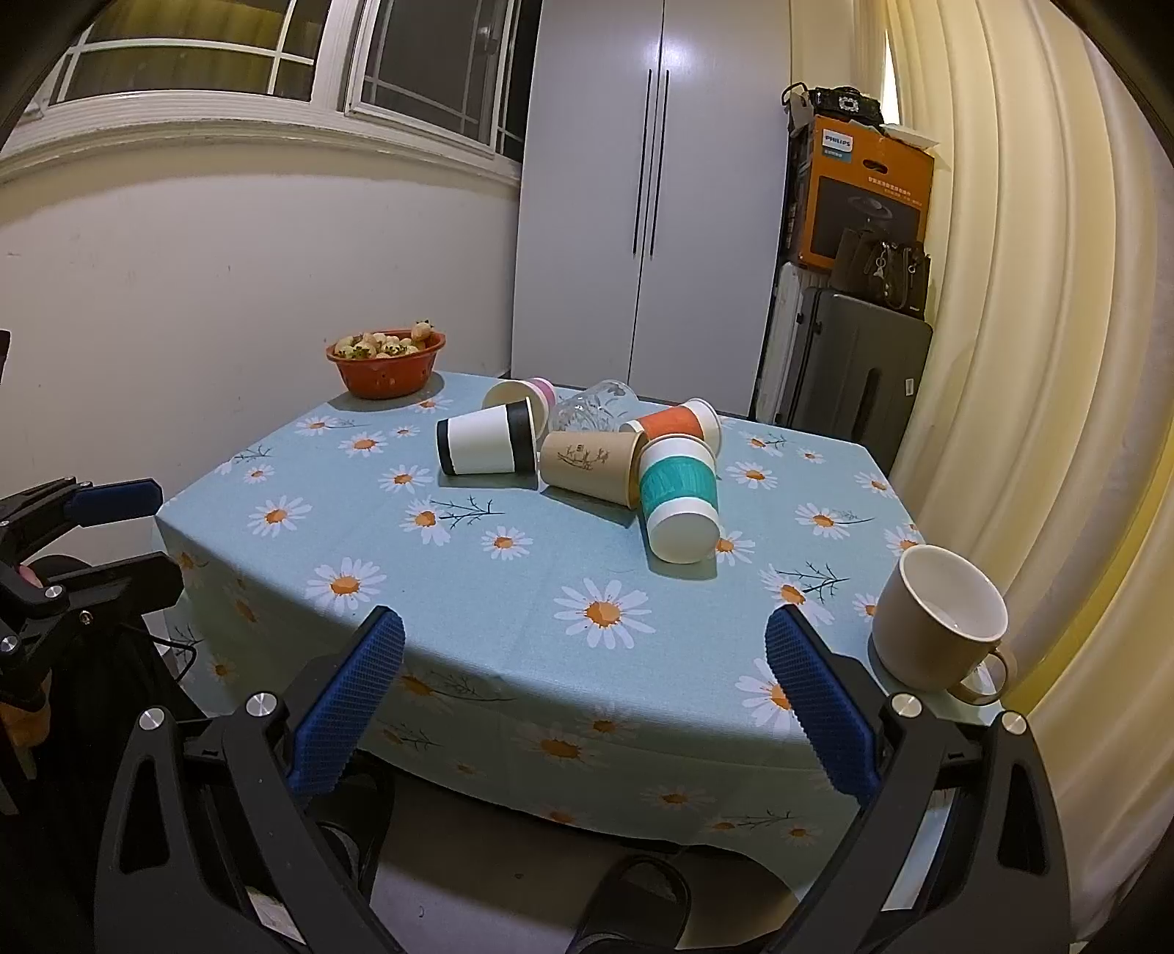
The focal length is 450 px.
**Question:** Tracing a straight line with your finger from the beige mug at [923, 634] toward the brown cup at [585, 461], do you move left or right?
**Answer:** left

**Question:** Scanning the image left to right, which of the beige mug or the brown cup would the arm reach last?
**Answer:** the beige mug

**Question:** Suppose a cable pulls the beige mug and the brown cup toward the lens at the same speed. Does the brown cup arrive first?
**Answer:** no

**Question:** With pixel rows counted downward from the top edge, which has the larger row number, the beige mug or the brown cup?
**Answer:** the beige mug

